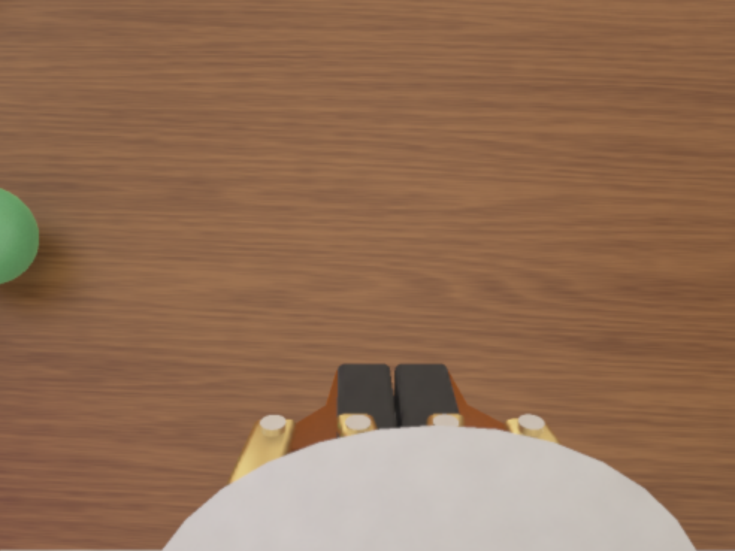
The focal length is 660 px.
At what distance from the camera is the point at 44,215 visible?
281mm

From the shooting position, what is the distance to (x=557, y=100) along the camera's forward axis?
0.994 ft

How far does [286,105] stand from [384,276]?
93 millimetres

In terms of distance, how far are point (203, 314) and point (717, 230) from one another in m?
0.217

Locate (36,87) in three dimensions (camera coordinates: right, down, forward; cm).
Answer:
(-15.3, -8.7, 30.3)

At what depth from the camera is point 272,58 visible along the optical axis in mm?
309

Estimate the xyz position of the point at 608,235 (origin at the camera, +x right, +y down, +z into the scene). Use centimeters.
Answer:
(10.1, -1.7, 28.1)

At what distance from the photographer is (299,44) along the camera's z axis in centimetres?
31.2

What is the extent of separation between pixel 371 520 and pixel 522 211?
0.240 meters

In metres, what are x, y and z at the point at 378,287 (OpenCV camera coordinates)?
(0.005, 0.005, 0.272)

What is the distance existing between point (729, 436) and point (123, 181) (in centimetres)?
26.8

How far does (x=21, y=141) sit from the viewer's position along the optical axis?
293 millimetres

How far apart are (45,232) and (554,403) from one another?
22.3 centimetres

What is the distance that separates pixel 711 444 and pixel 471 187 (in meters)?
0.138

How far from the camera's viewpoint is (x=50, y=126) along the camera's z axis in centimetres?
29.6

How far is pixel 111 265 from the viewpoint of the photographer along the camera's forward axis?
0.899 ft

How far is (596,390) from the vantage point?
259 mm

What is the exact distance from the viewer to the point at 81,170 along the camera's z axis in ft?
0.947
